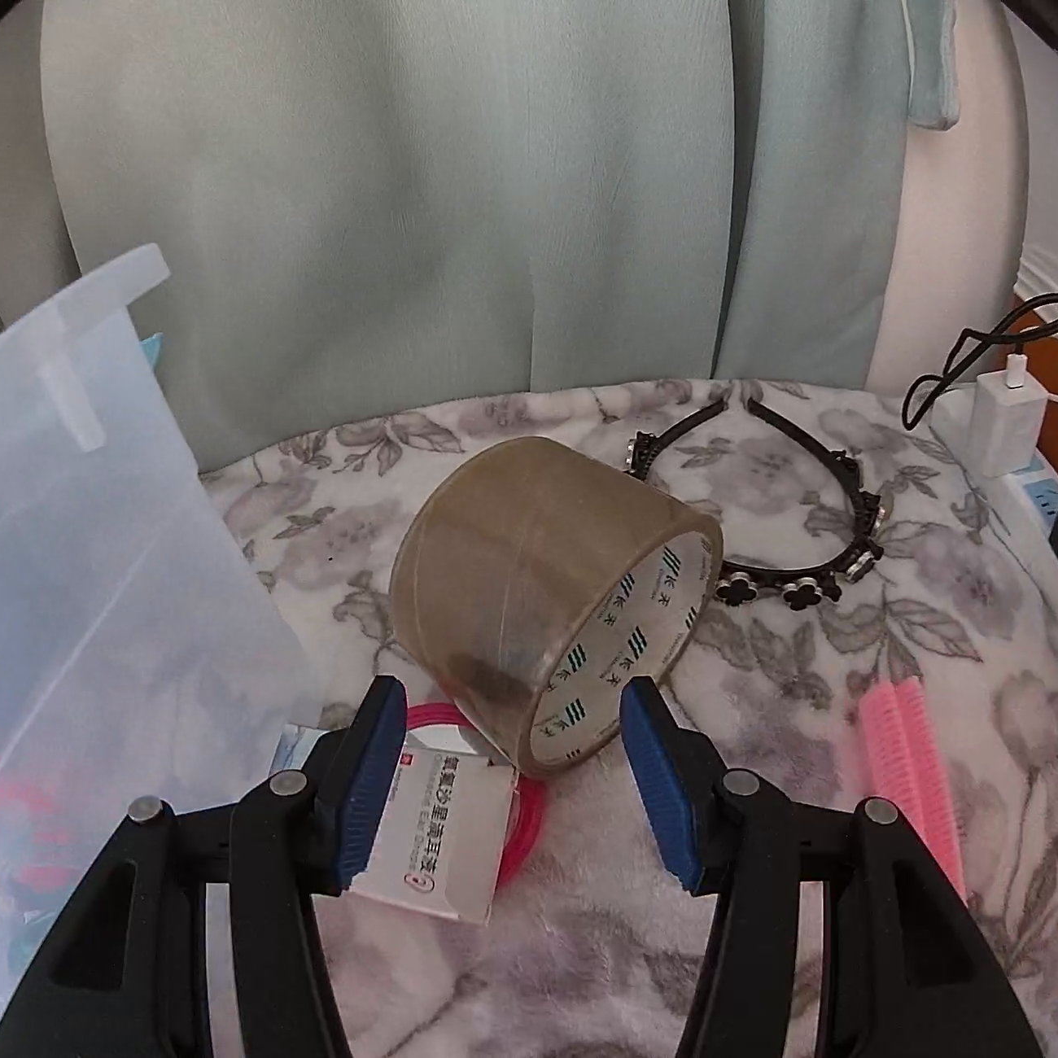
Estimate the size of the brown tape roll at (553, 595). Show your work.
Actual size ≈ 7.0 cm
Edges: (475, 727), (609, 465)
Size in pixels = √((609 − 475)² + (727 − 465)²) = 294 px
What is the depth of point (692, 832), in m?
0.065
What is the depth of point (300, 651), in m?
0.166
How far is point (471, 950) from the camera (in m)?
0.110
